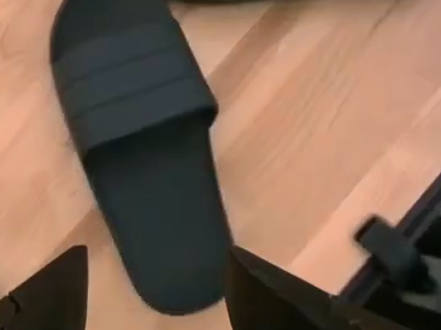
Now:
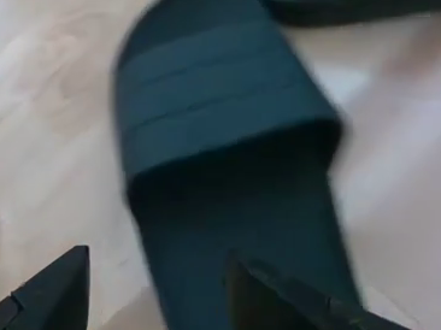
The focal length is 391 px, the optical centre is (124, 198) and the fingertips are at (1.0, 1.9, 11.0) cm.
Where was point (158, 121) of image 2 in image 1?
[98, 108]
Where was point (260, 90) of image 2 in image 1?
[167, 85]
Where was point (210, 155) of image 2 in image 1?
[136, 134]
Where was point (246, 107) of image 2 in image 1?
[159, 99]
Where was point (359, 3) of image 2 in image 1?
out of view
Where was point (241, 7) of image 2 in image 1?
[147, 3]
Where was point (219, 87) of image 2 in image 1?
[139, 82]
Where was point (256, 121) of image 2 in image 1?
[166, 110]
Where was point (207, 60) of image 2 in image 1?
[128, 58]
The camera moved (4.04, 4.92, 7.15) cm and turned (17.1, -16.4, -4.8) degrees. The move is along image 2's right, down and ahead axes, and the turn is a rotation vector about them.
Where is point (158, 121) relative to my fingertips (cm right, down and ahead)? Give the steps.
In image 1: (98, 108)
Lens distortion: small
Corrected for the turn = (98, 108) rotated by (-17.1, 16.4, 4.8) degrees = (214, 229)
Shift in y = 229 − 121 = 108 px
Pixels from centre = 229 − 198 = 31 px
Depth = (focal length × move down − pixels from centre × move ahead) ÷ shift = (391 × 4.92 − 31 × 7.15) ÷ 108 = (1923.72 − 221.65) ÷ 108 = 1702.07 ÷ 108 = 15.8 cm
Right of the camera = (x − centre x) × depth ÷ focal length = (158 − 124) × 15.8 ÷ 391 = 1.4 cm
Down from the camera = (y − centre y) × depth ÷ focal length = (121 − 198) × 15.8 ÷ 391 = -3.1 cm
From the fingertips = (right, down, depth) − fingertips = (1.4, -3.1, 15.8) − (1.0, 1.9, 11.0) = (0.4, -5.0, 4.8) cm
Between the fingers? no
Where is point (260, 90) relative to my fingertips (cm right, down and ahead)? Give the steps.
In image 1: (167, 85)
Lens distortion: small
Corrected for the turn = (167, 85) rotated by (-17.1, 16.4, 4.8) degrees = (289, 210)
Shift in y = 210 − 90 = 120 px
Pixels from centre = 210 − 198 = 12 px
Depth = (focal length × move down − pixels from centre × move ahead) ÷ shift = (391 × 4.92 − 12 × 7.15) ÷ 120 = (1923.72 − 85.8) ÷ 120 = 1837.92 ÷ 120 = 15.3 cm
Right of the camera = (x − centre x) × depth ÷ focal length = (260 − 124) × 15.3 ÷ 391 = 5.3 cm
Down from the camera = (y − centre y) × depth ÷ focal length = (90 − 198) × 15.3 ÷ 391 = -4.2 cm
From the fingertips = (right, down, depth) − fingertips = (5.3, -4.2, 15.3) − (1.0, 1.9, 11.0) = (4.3, -6.1, 4.3) cm
Between the fingers? no
